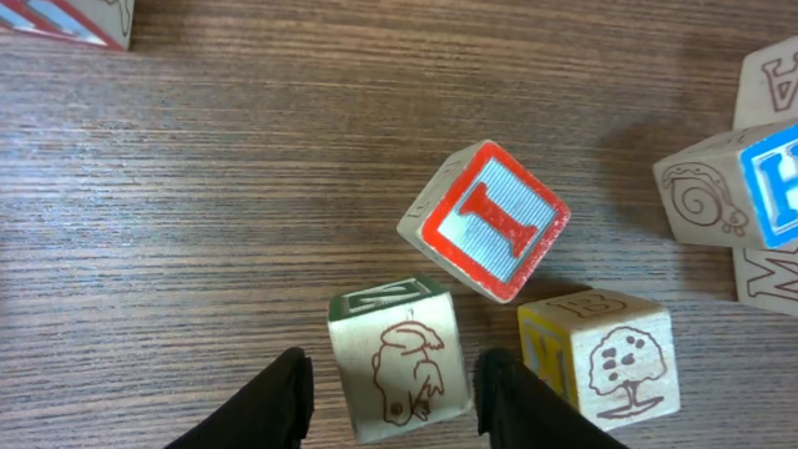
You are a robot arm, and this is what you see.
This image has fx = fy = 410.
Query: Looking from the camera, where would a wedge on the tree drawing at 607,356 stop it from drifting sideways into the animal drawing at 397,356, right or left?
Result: Left.
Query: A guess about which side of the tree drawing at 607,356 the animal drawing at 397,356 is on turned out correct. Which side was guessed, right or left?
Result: Left.
